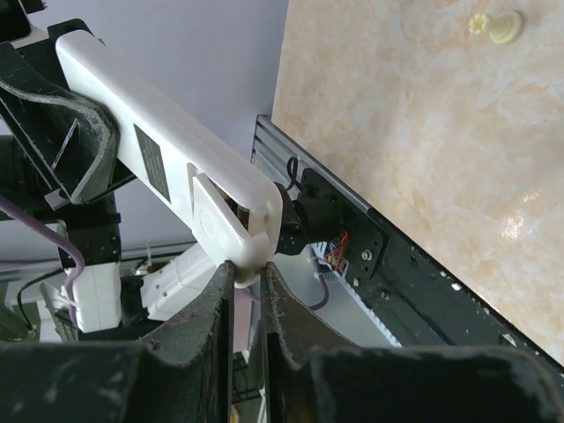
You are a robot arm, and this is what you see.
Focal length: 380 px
additional distance point (373,211) beyond point (137,128): 0.336 metres
d(point (274,344), point (137,128)): 0.109 metres
point (3,324) vs point (274,344) depth delta: 0.595 metres
further back: point (274,68) or point (105,81): point (274,68)
measured depth of point (339,377): 0.034 metres
point (3,324) to point (105,81) dist: 0.735 metres
straight-line distance point (373,211) to point (274,68): 0.379 metres
